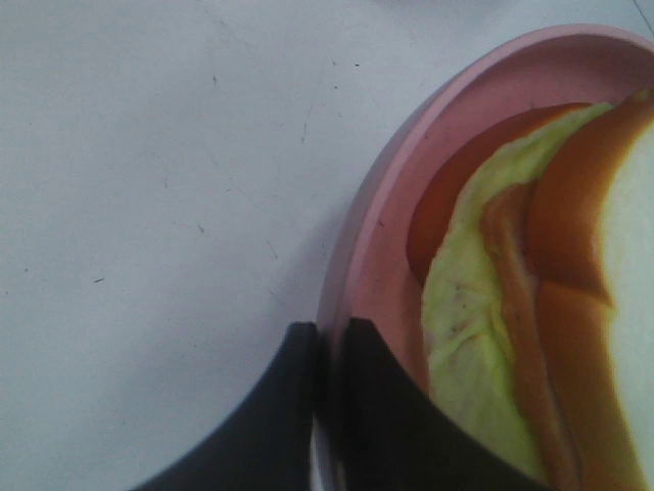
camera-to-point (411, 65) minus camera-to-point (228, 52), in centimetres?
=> Point (411, 65) is farther by 5.9 centimetres.
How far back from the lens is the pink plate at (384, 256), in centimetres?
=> Close to 14.0 centimetres.
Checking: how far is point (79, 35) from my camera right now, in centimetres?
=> About 25.6 centimetres.
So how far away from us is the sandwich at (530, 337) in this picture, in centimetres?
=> I'd say 13.2 centimetres.
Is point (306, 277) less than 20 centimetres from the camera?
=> nope
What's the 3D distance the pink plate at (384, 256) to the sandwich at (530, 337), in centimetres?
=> Approximately 4.3 centimetres.
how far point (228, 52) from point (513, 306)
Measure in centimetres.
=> That's roughly 22.3 centimetres.
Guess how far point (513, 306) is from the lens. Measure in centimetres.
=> The camera is 13.3 centimetres from point (513, 306).
